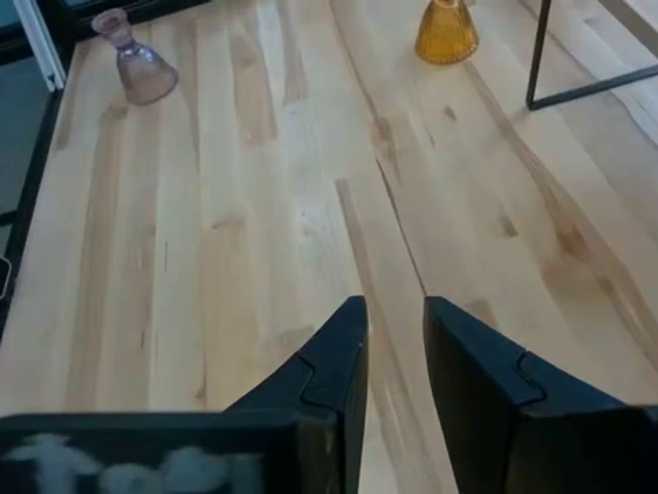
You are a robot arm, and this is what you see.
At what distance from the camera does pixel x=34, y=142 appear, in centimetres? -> Approx. 57 centimetres
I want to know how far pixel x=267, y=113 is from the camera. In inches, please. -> Approx. 20 inches
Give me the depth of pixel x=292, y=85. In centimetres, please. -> Approx. 51 centimetres
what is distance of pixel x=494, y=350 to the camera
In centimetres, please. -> Approx. 7 centimetres
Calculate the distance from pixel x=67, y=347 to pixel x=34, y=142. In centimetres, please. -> Approx. 31 centimetres
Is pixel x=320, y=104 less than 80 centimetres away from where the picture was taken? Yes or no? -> Yes
